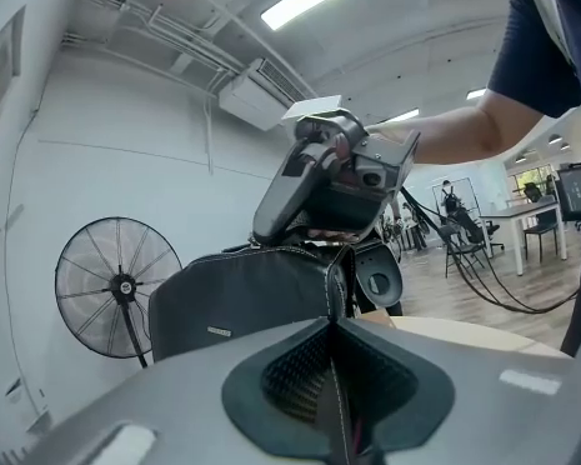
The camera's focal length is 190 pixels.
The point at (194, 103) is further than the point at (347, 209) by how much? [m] 1.64 m
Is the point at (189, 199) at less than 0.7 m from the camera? no
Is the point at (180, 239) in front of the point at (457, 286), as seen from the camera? yes
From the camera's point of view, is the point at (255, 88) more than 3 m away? no
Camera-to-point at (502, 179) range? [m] 2.24 m
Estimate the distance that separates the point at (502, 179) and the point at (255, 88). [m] 4.67 m
